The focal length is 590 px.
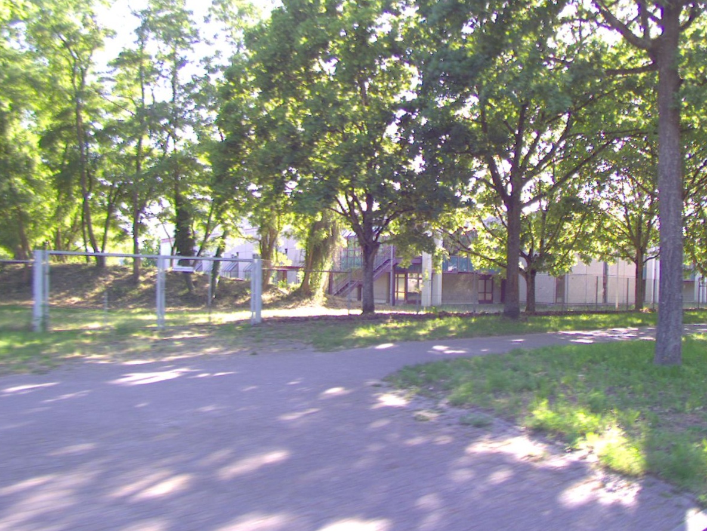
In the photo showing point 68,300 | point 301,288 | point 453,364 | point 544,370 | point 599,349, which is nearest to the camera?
point 544,370

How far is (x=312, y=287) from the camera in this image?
3605cm

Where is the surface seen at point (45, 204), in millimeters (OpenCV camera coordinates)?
(-17719, -3353, 35076)

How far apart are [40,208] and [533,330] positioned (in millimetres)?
29869

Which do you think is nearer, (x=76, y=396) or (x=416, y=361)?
(x=76, y=396)

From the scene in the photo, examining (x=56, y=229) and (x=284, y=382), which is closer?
(x=284, y=382)

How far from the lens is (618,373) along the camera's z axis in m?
8.43

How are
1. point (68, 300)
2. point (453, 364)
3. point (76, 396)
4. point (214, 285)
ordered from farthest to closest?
point (214, 285), point (68, 300), point (453, 364), point (76, 396)

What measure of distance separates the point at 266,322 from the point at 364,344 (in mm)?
5009

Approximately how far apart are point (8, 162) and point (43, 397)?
938 inches

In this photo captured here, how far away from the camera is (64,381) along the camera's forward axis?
7789mm

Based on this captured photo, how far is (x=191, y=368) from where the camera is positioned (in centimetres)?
903

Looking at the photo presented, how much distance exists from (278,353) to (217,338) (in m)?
2.40

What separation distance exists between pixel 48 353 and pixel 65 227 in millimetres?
36070

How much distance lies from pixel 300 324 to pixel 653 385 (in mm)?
9571

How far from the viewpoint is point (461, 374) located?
829 centimetres

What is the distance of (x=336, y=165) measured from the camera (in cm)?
1518

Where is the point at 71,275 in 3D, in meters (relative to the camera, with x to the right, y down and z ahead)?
(-14.36, 0.50, 30.79)

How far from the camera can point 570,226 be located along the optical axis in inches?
1242

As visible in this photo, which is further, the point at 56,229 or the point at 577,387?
the point at 56,229

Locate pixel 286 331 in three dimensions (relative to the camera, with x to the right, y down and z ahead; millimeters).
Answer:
(-1613, 1539, 14287)

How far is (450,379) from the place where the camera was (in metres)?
7.95

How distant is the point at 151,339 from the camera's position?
12.2 m
